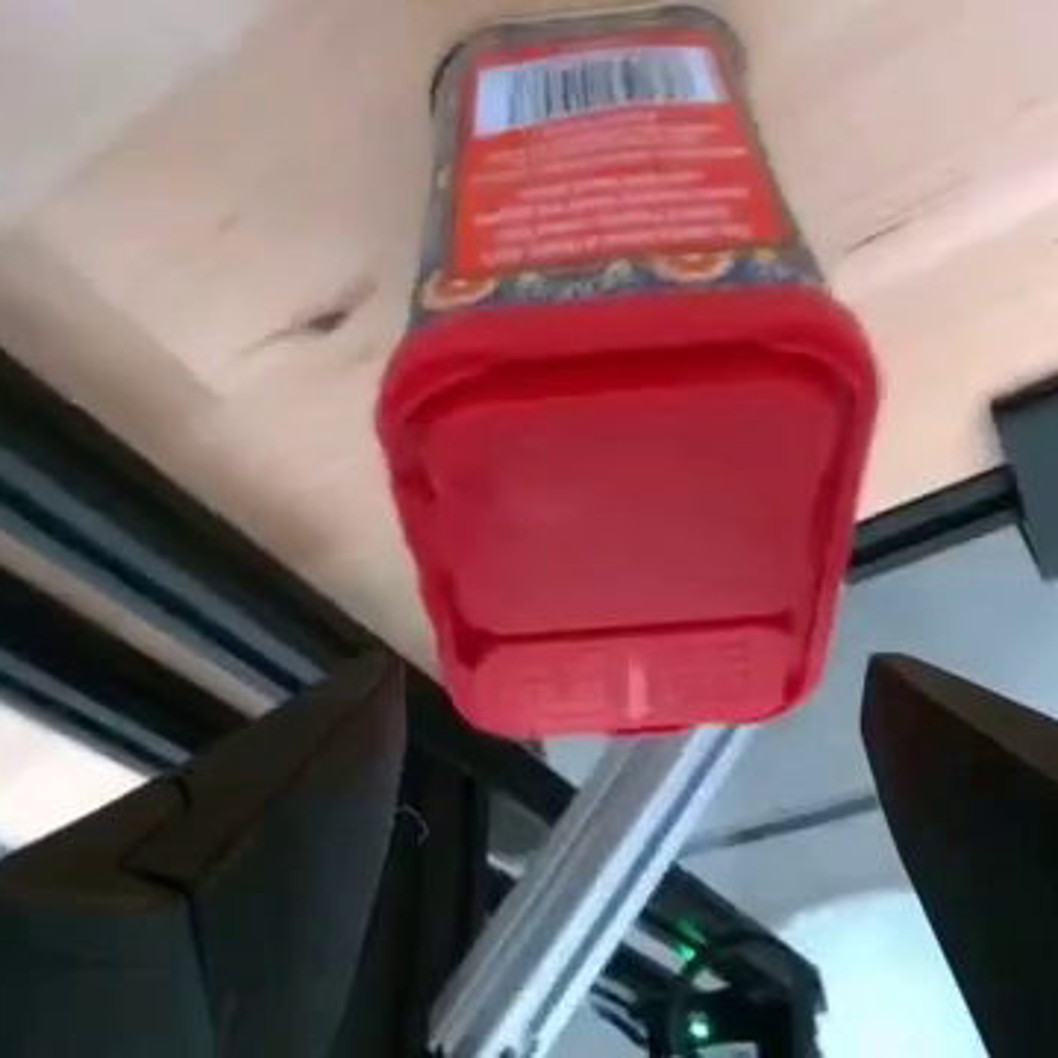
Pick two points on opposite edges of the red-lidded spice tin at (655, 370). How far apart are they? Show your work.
Actual size ≈ 4.7 cm
Edge pixels: (376, 400), (867, 348)
Size in the image = √((867 − 376)² + (400 − 348)²) = 494 px
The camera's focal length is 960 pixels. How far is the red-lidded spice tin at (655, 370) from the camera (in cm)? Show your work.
Depth = focal length × actual size ÷ size in the image = 960 × 4.7 ÷ 494 = 9.1 cm
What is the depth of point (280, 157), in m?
0.152
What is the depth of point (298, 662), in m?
0.232
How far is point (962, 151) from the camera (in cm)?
15.7
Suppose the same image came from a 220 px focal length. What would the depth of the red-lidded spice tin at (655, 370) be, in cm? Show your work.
Depth = focal length × actual size ÷ size in the image = 220 × 4.7 ÷ 494 = 2.1 cm
